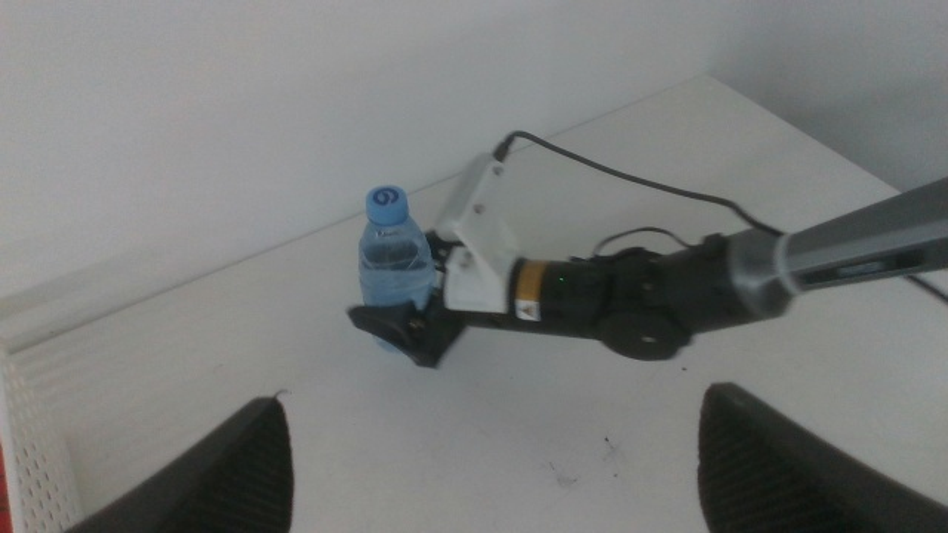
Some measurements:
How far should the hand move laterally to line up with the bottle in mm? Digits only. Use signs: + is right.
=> -62
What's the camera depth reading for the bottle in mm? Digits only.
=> 502
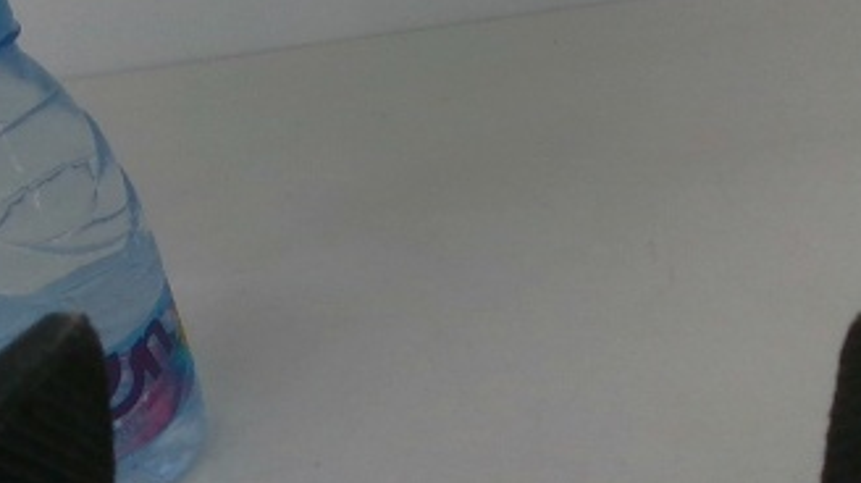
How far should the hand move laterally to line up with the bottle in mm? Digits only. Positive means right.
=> -106
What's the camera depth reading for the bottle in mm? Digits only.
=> 316
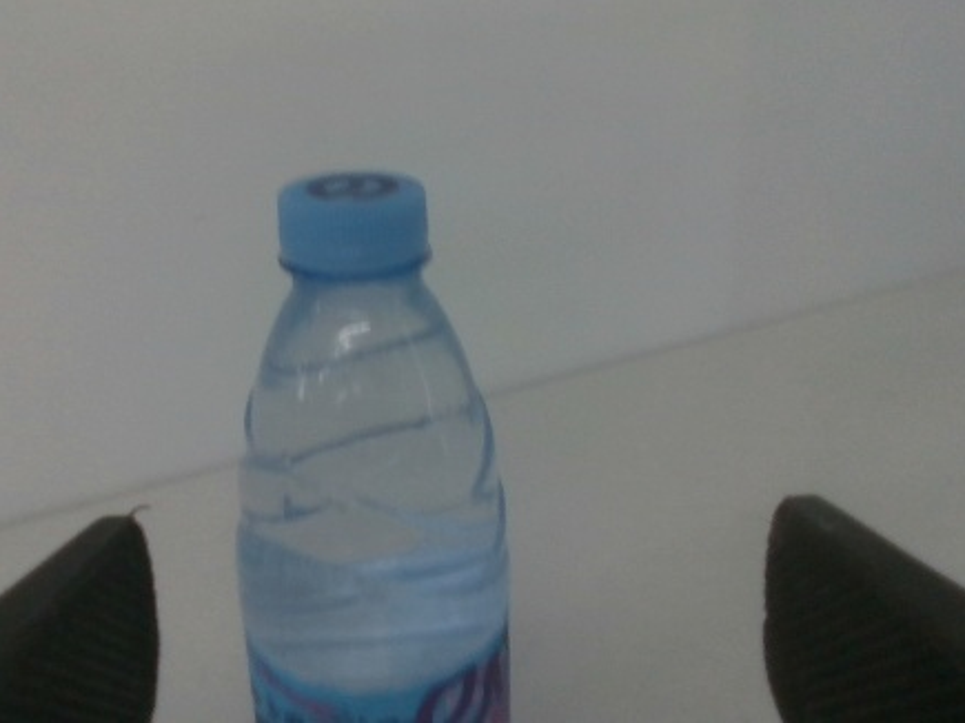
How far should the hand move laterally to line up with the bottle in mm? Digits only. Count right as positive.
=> -15
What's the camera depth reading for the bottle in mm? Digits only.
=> 201
